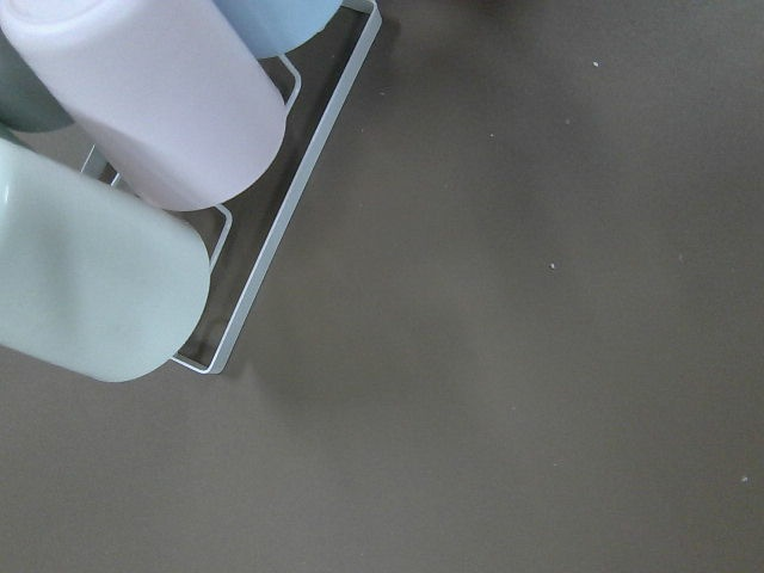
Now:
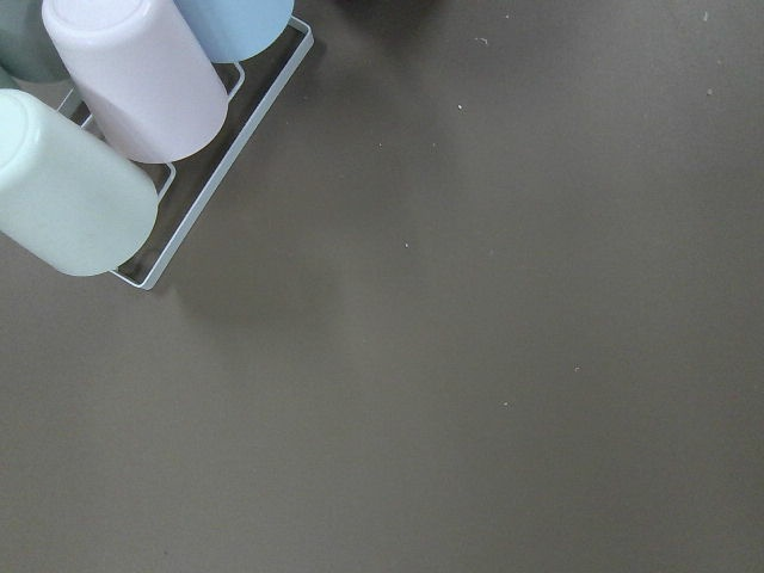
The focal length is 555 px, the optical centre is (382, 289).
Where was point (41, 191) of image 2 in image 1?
[27, 278]
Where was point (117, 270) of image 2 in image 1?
[177, 355]
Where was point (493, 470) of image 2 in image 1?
out of view
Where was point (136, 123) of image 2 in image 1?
[161, 156]
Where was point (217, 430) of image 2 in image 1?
[330, 552]
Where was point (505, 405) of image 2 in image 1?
[743, 481]
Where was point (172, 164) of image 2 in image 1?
[224, 206]
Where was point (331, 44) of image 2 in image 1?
[405, 19]
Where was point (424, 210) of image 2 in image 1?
[568, 213]
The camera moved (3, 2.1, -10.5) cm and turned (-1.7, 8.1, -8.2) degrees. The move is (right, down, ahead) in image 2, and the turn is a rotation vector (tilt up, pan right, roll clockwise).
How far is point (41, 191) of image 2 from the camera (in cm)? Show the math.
Same point in image 1: (27, 278)
Lens distortion: small
Corrected for the turn = (27, 278) rotated by (1.7, -8.1, 8.2) degrees = (-89, 197)
Parallax in x = -89 - 41 = -130 px
Pixels from centre = -89 - 382 = -471 px
Depth = (focal length * move right - pixels from centre * move ahead) / parallax = (555 * 3 - (-471) * (-10.5)) / (-130) = (1665 - 4945.5) / (-130) = -3280.5 / (-130) = 25.2 cm
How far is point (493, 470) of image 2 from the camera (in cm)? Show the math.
Same point in image 1: out of view, so can't triangulate
Depth: about 37.3 cm
